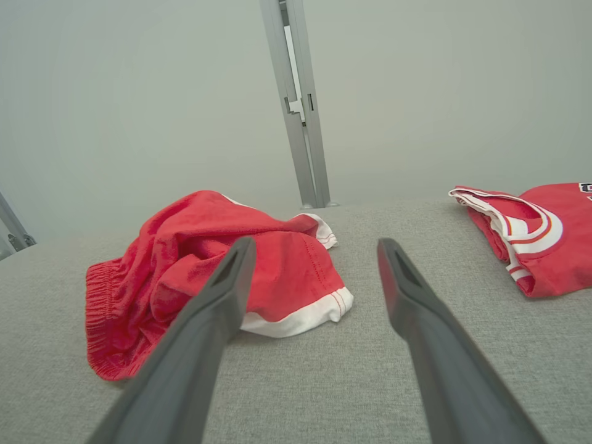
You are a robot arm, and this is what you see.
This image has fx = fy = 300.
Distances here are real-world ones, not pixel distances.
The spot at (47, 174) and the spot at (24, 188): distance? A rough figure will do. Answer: About 12 cm apart.
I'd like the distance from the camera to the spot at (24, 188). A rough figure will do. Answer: Roughly 92 cm.
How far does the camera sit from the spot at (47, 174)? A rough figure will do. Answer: Its depth is about 88 cm.
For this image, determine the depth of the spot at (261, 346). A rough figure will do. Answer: That's 24 cm.
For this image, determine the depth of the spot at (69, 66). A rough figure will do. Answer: I'd estimate 71 cm.
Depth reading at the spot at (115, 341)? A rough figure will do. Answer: The depth is 24 cm.
